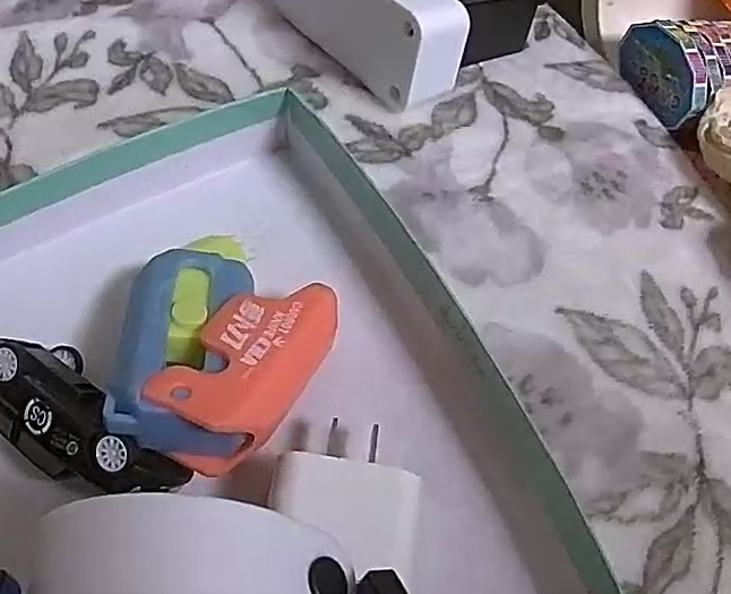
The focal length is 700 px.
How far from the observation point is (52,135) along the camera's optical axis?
0.880ft

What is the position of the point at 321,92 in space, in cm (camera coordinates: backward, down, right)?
(-29.3, -8.9, -1.5)

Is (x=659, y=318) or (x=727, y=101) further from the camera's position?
(x=727, y=101)

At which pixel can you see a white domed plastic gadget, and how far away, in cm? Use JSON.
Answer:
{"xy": [188, 580], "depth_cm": 9.7}

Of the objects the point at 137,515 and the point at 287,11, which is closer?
the point at 137,515

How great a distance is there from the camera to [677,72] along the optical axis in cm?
30.2

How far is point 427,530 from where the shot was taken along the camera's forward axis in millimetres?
199

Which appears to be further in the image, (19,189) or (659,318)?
(659,318)

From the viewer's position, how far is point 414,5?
0.840 feet

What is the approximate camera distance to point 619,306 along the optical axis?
0.254m

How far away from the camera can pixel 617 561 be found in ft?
0.668

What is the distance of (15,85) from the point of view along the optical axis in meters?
0.283

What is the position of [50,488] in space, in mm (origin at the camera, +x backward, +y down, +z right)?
(-191, 58, -95)

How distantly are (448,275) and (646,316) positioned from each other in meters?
0.080

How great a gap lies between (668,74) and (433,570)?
0.256m

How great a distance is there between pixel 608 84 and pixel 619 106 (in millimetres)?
16

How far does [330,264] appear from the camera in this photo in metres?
0.244

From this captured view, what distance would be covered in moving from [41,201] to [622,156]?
24.3 cm
